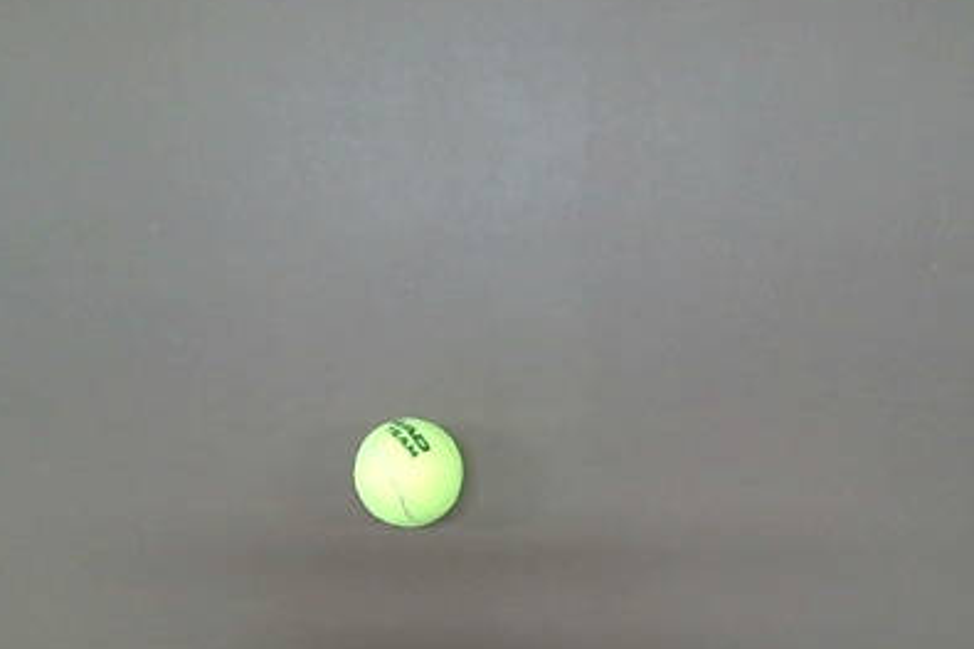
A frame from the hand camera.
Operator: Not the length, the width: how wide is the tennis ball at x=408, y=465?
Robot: Close to 6.3 centimetres.
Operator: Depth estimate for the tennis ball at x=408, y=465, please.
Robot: That's 55.9 centimetres.
